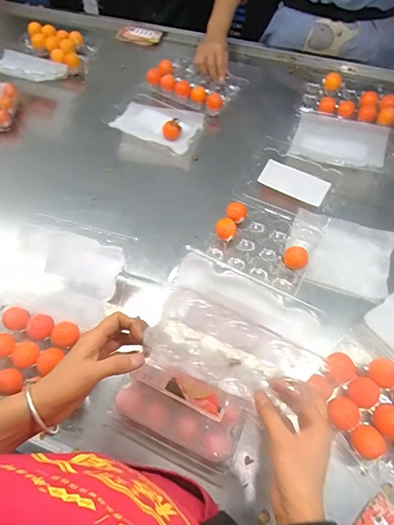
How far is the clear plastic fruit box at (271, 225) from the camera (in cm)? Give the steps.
Opposite edges: (285, 142), (285, 300)
Real span ≈ 31.5 cm
Span in the image = 300 - 142 = 158 px
Focal length ≈ 350 px
Depth = focal length × real span / span in the image = 350 × 31.5 / 158 = 69.8 cm
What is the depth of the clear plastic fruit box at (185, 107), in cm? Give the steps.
Opposite edges: (108, 125), (246, 81)
Real span ≈ 36.4 cm
Span in the image = √((246 - 108)² + (125 - 81)²) = 145 px
Depth = focal length × real span / span in the image = 350 × 36.4 / 145 = 87.9 cm
